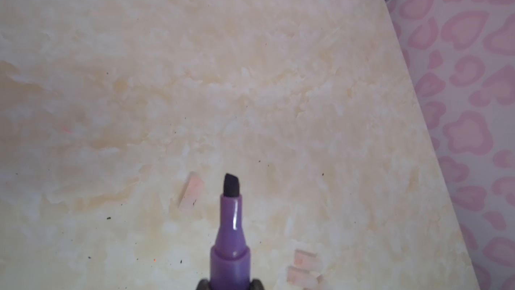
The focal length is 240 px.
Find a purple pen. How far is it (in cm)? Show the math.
Location: (228, 250)
Endpoints: (210, 272), (250, 273)
Span in the image = √((250 - 210)² + (273 - 272)²) = 40 px
True span ≈ 1.4 cm
Depth = focal length · true span / span in the image = 240 · 1.4 / 40 = 8.4 cm
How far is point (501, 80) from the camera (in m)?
0.483
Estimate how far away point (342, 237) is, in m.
0.356
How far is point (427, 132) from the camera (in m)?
0.542
